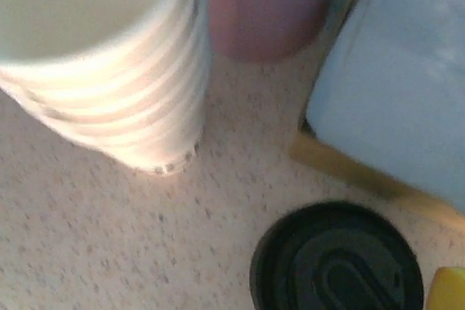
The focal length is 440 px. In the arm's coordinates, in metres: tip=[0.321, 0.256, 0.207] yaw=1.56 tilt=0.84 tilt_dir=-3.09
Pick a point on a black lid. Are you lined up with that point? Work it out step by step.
Black lid: pixel (338, 284)
Spot straight below the gripper: (230, 298)
Offset right in the image ≈ 0.057 m
Offset up in the image ≈ 0.006 m
Image right, in the arm's axes = (cos(yaw), sin(yaw)) = (cos(1.56), sin(1.56)) = (0.011, 1.000)
Image up, in the arm's axes = (-sin(yaw), cos(yaw)) = (-1.000, 0.011)
Move = offset right · image right + offset up · image up = 0.057 · (0.011, 1.000) + 0.006 · (-1.000, 0.011) = (-0.005, 0.057) m
New position = tip + move = (0.321, 0.256) + (-0.005, 0.057) = (0.316, 0.313) m
Distance to move = √((-0.005)² + 0.057²) = 0.057 m
Lined up (within 0.02 m)? 0.057 ≥ 0.02, so no
